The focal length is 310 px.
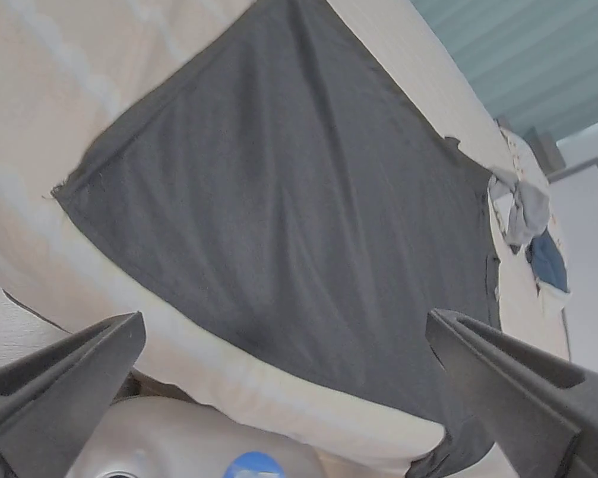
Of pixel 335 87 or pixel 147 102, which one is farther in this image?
pixel 335 87

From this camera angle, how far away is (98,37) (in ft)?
0.475

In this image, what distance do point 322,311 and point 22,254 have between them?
7.52 inches

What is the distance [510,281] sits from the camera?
24.88 inches

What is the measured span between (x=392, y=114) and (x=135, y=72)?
0.350m

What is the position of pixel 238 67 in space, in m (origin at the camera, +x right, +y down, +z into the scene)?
(-0.048, -0.135, 0.216)

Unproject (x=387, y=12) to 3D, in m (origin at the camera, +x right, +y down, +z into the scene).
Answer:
(0.237, -0.563, 0.629)

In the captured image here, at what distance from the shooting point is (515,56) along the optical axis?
1.308m

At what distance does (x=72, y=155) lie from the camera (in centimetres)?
13.4

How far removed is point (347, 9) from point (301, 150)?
15.15 inches

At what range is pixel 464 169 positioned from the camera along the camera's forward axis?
552 millimetres

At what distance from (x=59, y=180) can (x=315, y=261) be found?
0.570 ft

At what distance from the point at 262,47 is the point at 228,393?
0.276 metres

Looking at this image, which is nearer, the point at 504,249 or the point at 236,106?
the point at 236,106

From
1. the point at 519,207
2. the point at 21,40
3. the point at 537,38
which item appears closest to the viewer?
the point at 21,40

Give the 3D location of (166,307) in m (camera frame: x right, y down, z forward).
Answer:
(-0.072, 0.040, 0.165)

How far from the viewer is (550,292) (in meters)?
0.870

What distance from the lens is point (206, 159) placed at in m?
0.184

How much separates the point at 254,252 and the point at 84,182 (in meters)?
0.108

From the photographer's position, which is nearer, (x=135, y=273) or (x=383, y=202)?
(x=135, y=273)

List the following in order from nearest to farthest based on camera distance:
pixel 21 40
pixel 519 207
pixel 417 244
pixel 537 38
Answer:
pixel 21 40, pixel 417 244, pixel 519 207, pixel 537 38

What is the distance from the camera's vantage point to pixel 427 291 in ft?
1.098

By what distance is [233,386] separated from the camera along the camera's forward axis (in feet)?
0.625
